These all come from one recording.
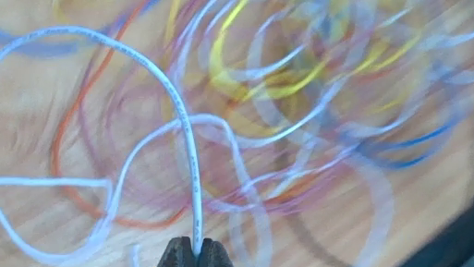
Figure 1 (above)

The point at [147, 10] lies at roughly 28.9 cm from the camera.
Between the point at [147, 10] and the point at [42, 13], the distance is 5.0 cm.
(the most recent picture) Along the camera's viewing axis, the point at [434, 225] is 34.4 cm out.
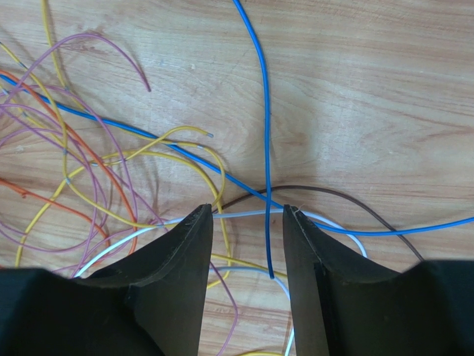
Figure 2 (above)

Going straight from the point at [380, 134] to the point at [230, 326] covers 14.0 cm.
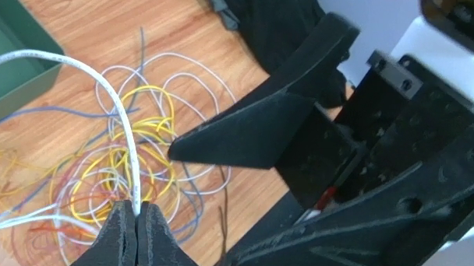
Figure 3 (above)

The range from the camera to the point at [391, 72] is 28.4 cm.
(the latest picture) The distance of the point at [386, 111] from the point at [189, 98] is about 38.6 cm.
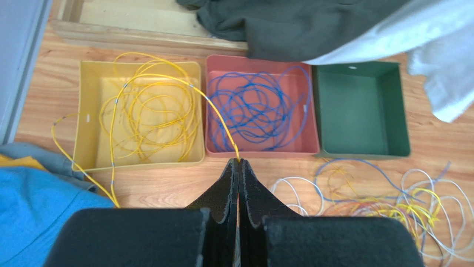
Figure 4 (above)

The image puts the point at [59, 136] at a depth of 42.4 cm.
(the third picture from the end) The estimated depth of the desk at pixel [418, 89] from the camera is 14.3 cm.
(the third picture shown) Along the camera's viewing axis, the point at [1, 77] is 52.9 cm out.
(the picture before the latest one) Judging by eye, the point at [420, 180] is 23.1 cm from the camera.
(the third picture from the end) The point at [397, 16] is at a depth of 13.5 cm.
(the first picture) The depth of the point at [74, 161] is 26.2 cm.
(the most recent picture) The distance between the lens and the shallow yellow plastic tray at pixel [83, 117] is 38.9 cm.
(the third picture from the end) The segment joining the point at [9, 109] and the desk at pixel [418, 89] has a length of 20.1 cm.
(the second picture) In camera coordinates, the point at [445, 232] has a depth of 16.2 cm.
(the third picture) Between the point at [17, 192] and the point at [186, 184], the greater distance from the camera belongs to the point at [186, 184].
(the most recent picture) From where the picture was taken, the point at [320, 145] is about 44.0 cm away.
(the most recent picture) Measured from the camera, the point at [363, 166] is 50.0 cm away.
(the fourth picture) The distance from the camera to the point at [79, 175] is 38.9 cm.
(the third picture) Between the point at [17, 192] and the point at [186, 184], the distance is 19.6 cm.
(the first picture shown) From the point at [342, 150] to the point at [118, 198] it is 12.4 cm.
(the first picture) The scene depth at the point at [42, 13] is 26.7 cm.
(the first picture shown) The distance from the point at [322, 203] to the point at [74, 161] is 12.9 cm.
